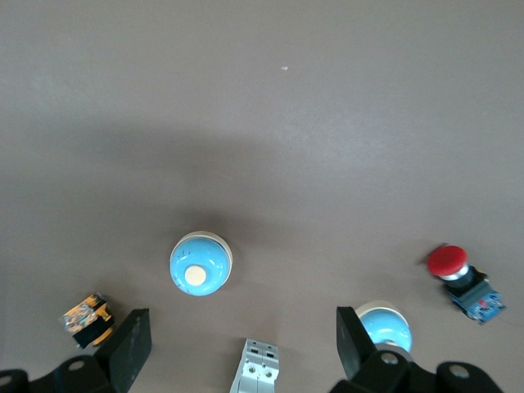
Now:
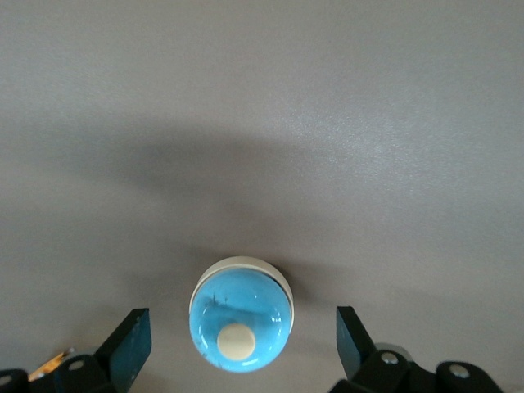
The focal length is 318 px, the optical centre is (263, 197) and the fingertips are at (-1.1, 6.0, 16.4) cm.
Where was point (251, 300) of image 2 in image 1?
[205, 254]
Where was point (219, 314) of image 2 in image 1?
[186, 261]
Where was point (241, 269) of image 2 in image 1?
[199, 238]
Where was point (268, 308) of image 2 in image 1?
[214, 258]
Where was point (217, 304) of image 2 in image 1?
[184, 256]
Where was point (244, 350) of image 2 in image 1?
[200, 279]
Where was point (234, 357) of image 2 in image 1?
[194, 283]
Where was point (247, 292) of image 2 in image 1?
[203, 250]
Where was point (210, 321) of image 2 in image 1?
[181, 265]
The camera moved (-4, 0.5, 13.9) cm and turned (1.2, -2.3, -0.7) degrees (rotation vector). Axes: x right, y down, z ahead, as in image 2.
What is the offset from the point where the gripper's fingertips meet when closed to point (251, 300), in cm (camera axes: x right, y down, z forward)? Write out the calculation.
In image 1: (205, 254)
Lens distortion: small
Corrected for the turn = (205, 254) rotated by (-1.2, 2.3, 0.7) degrees = (217, 260)
Parallax in y = 260 - 300 = -40 px
Pixels from centre = 260 - 197 = 63 px
Depth = (focal length × move down - pixels from centre × move ahead) / parallax = (318 × 0.5 - 63 × 13.9) / (-40) = (159 - 875.7) / (-40) = -716.7 / (-40) = 17.9 cm
Right of the camera = (x - centre x) × depth / focal length = (251 - 263) × 17.9 / 318 = -0.7 cm
Down from the camera = (y - centre y) × depth / focal length = (300 - 197) × 17.9 / 318 = 5.8 cm
Offset = (right, down, depth) - fingertips = (-0.7, 5.8, 17.9) - (-1.1, 6.0, 16.4) = (0.4, -0.2, 1.5) cm
Between the fingers? no
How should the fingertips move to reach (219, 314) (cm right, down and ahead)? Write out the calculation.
In image 1: (186, 261)
Lens distortion: small
Corrected for the turn = (186, 261) rotated by (-1.2, 2.3, 0.7) degrees = (198, 266)
Parallax in y = 266 - 314 = -48 px
Pixels from centre = 266 - 197 = 69 px
Depth = (focal length × move down - pixels from centre × move ahead) / parallax = (318 × 0.5 - 69 × 13.9) / (-48) = (159 - 959.1) / (-48) = -800.1 / (-48) = 16.7 cm
Right of the camera = (x - centre x) × depth / focal length = (219 - 263) × 16.7 / 318 = -2.3 cm
Down from the camera = (y - centre y) × depth / focal length = (314 - 197) × 16.7 / 318 = 6.1 cm
Offset = (right, down, depth) - fingertips = (-2.3, 6.1, 16.7) - (-1.1, 6.0, 16.4) = (-1.2, 0.1, 0.3) cm
Between the fingers? yes
